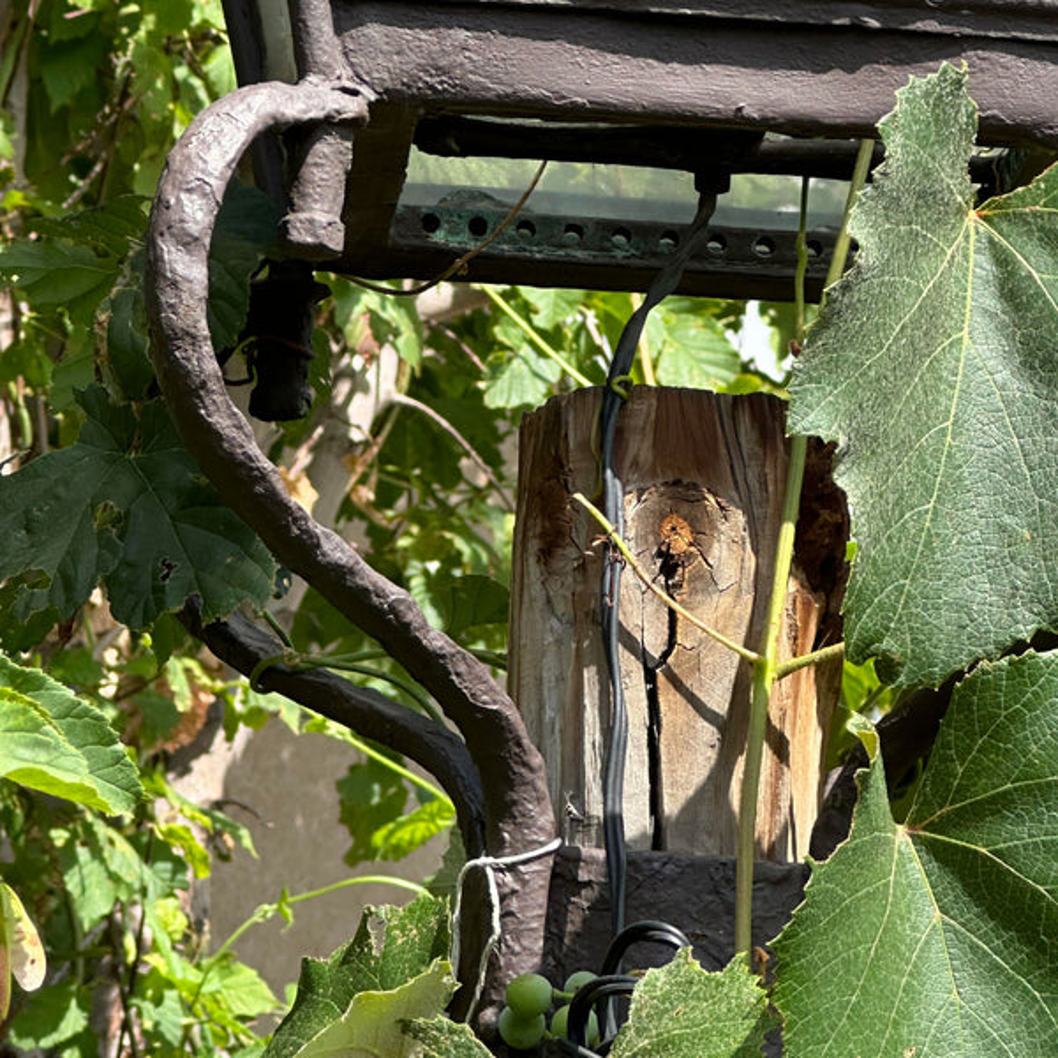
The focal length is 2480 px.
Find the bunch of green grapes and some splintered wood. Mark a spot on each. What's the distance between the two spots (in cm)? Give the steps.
Bunch of green grapes: at (536, 1007), depth: about 83.3 cm
Splintered wood: at (665, 655), depth: about 90.1 cm
Difference in the image plane: about 12.4 cm
Depth difference = 90.1 - 83.3 = 6.8 cm
Straight-line distance = sqrt(difference in the image plane^2 + depth difference^2) = sqrt(12.4^2 + 6.8^2) = 14.1 cm
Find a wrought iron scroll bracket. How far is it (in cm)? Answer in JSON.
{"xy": [316, 543], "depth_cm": 82.5}
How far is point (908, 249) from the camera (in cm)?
81.9
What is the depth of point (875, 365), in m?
0.809
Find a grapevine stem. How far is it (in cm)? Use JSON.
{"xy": [778, 598], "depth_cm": 88.9}
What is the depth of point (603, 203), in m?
0.999
